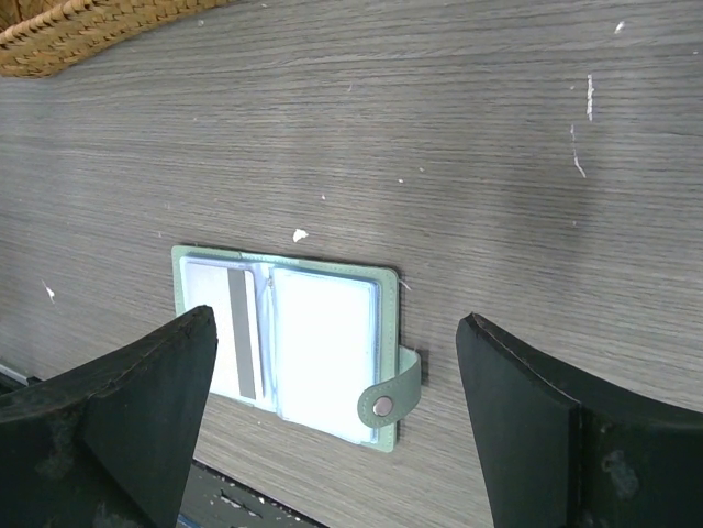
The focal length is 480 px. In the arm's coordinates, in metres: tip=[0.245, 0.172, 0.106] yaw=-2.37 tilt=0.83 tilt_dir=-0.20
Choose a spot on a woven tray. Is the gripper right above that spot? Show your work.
Woven tray: pixel (8, 37)
Spot straight below the gripper: (441, 263)
Gap right in the image ~ -0.230 m
Gap up in the image ~ 0.112 m
Image right, in the arm's axes = (cos(yaw), sin(yaw)) = (cos(-2.37), sin(-2.37)) = (-0.717, -0.697)
Image up, in the arm's axes = (-sin(yaw), cos(yaw)) = (0.697, -0.717)
Move = gap right * image right + gap up * image up = -0.230 * (-0.717, -0.697) + 0.112 * (0.697, -0.717) = (0.243, 0.080) m
Goal = tip + move = (0.245, 0.172) + (0.243, 0.080) = (0.488, 0.252) m
Length of the move = sqrt(0.243**2 + 0.080**2) = 0.256 m
Lined up (within 0.02 m)? 0.256 >= 0.02, so no
